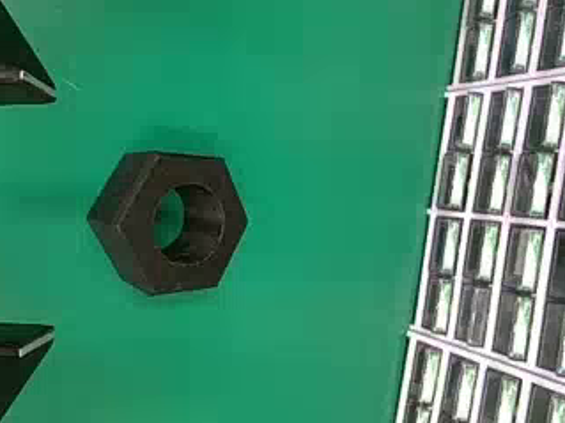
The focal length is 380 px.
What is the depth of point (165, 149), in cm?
27.9
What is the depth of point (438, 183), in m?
0.512
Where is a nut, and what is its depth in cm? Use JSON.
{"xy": [146, 225], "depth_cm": 22.0}
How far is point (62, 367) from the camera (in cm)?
24.9
